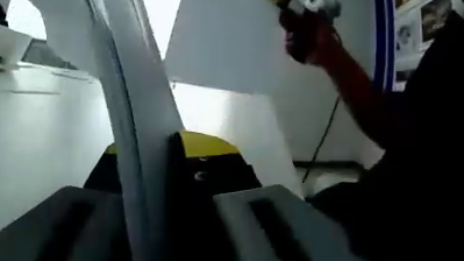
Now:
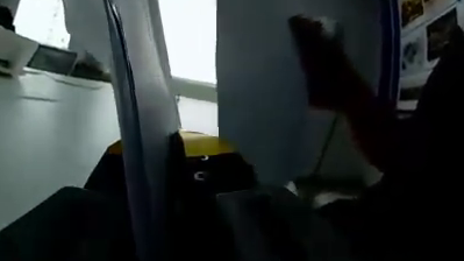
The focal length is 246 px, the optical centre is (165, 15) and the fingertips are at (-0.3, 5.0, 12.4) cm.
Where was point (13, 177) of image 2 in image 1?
[12, 173]
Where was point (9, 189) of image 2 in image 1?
[8, 185]
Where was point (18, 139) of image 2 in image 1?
[15, 134]
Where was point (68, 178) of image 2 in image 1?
[68, 171]
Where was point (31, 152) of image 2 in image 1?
[30, 146]
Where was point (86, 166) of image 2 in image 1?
[87, 158]
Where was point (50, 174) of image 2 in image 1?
[50, 167]
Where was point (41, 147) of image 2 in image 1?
[39, 141]
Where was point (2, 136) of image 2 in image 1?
[0, 132]
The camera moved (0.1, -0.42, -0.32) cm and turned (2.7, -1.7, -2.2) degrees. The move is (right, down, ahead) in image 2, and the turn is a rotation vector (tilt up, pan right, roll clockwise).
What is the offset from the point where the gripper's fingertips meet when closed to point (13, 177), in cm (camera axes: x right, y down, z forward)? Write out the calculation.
In image 1: (12, 173)
Lens distortion: too large to triangulate
Estimated depth ~ 15.3 cm
Right of the camera ~ -13.8 cm
Down from the camera ~ 14.7 cm
From the fingertips = (right, down, depth) - fingertips = (-13.8, 14.7, 15.3) - (-0.3, 5.0, 12.4) = (-13.5, 9.7, 2.9) cm
Between the fingers? no
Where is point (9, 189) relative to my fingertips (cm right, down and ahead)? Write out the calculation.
In image 1: (8, 185)
Lens distortion: too large to triangulate
Estimated depth ~ 13.2 cm
Right of the camera ~ -12.8 cm
Down from the camera ~ 14.3 cm
From the fingertips = (right, down, depth) - fingertips = (-12.8, 14.3, 13.2) - (-0.3, 5.0, 12.4) = (-12.5, 9.3, 0.8) cm
Between the fingers? no
